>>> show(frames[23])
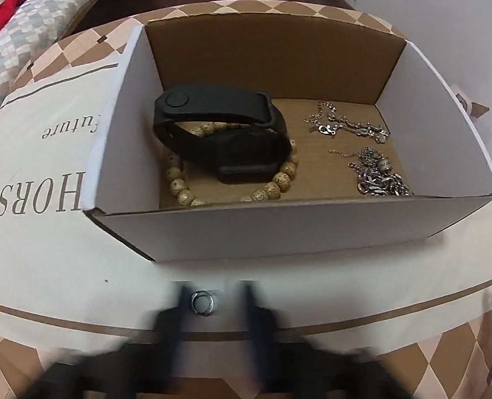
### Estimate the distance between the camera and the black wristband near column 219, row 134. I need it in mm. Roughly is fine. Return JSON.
{"value_mm": 142}

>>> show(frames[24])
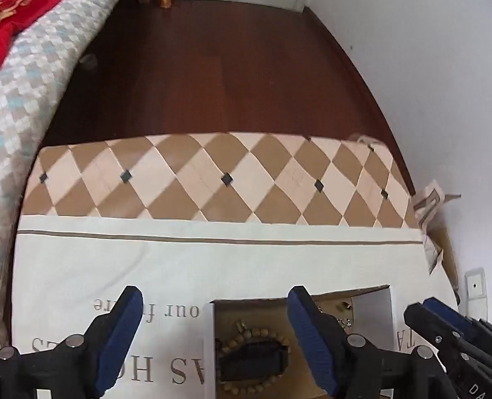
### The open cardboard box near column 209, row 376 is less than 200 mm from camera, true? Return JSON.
{"value": true}

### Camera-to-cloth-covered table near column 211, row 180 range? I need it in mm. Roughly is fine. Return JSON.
{"value_mm": 297}

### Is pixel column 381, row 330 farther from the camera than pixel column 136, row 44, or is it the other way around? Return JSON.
{"value": "pixel column 136, row 44"}

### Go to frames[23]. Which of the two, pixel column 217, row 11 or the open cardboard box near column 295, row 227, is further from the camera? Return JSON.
{"value": "pixel column 217, row 11"}

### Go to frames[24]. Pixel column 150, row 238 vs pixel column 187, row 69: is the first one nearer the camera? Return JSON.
{"value": true}

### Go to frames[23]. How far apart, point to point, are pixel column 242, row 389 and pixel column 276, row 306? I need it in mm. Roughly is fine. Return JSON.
{"value_mm": 48}

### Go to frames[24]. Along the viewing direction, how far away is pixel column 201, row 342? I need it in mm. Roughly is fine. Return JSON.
{"value_mm": 219}

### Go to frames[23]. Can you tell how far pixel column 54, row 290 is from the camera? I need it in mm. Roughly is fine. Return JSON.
{"value_mm": 115}

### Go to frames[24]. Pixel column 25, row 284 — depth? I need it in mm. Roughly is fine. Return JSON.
{"value_mm": 195}

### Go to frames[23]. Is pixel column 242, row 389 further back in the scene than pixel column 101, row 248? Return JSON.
{"value": false}

